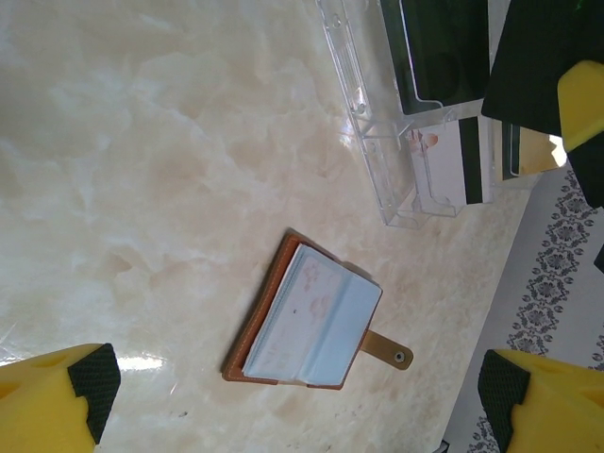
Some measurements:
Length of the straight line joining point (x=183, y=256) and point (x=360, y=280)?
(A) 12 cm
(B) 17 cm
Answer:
B
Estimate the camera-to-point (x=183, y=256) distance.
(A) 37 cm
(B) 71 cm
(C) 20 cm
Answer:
C
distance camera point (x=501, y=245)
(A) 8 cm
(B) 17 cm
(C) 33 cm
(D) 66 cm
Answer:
D
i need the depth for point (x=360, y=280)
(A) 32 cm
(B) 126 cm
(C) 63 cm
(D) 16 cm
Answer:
A
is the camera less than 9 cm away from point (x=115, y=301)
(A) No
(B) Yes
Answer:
A
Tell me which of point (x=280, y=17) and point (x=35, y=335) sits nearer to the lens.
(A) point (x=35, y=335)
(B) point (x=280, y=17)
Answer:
A
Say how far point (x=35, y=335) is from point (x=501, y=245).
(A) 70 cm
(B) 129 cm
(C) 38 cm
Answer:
A
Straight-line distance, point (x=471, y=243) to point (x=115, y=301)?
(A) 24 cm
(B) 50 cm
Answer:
B
